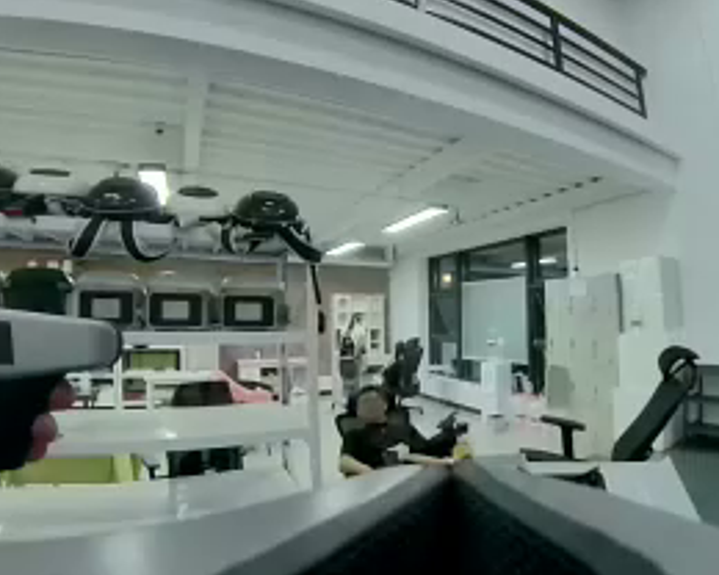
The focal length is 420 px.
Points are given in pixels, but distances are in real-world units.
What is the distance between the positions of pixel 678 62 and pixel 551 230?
250.9 centimetres

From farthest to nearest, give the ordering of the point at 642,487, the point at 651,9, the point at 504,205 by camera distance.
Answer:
the point at 504,205, the point at 651,9, the point at 642,487

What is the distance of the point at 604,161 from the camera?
2.71 meters

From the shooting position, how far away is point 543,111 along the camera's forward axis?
2395 mm

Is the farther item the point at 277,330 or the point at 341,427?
the point at 341,427

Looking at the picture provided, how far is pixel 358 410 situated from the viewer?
9.198ft

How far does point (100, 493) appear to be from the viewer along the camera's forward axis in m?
1.90

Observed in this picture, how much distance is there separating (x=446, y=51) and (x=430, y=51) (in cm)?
9.4

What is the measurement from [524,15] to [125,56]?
2.67m

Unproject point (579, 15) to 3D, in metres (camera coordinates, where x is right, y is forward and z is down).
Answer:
(1.973, 3.110, -2.604)

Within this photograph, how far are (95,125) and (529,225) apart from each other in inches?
181.42

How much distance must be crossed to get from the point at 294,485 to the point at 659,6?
524.8 cm

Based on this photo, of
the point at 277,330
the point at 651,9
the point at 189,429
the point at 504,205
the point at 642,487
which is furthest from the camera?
the point at 504,205

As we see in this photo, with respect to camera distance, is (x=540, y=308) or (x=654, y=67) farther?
(x=540, y=308)

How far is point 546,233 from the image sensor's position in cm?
496.4

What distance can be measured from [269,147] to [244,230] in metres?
1.95

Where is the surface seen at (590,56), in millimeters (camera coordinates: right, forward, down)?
(1886, 2871, -1981)

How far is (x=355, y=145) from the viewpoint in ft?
11.07

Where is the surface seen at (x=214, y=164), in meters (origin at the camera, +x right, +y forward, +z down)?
(-1.351, 3.756, -1.100)

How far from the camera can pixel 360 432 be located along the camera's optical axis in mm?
2605

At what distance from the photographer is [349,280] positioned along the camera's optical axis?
20.926 ft

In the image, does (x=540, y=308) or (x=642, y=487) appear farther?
(x=540, y=308)

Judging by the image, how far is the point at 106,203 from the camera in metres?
1.59
